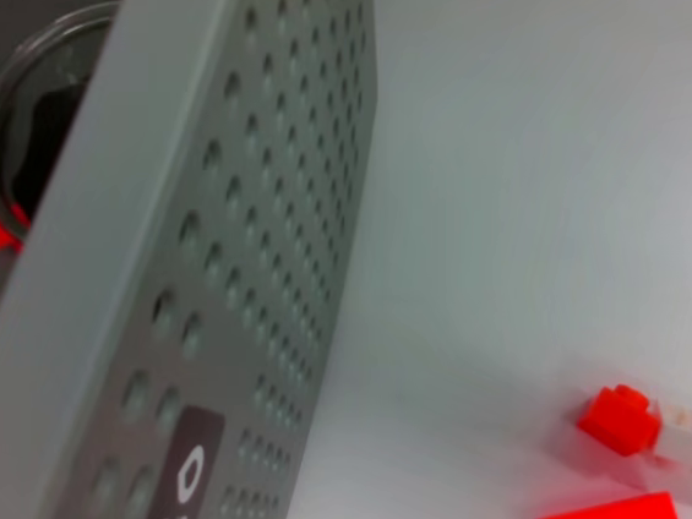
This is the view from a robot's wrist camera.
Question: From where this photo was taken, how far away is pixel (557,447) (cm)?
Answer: It's 20.1 cm away.

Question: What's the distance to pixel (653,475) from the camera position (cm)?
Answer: 19.7 cm, roughly.

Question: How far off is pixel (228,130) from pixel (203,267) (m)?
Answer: About 0.018 m apart.

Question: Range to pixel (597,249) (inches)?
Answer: I'd say 8.6 in.

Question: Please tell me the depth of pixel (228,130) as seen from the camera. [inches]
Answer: It's about 3.8 in away.

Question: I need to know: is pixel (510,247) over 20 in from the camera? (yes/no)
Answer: no

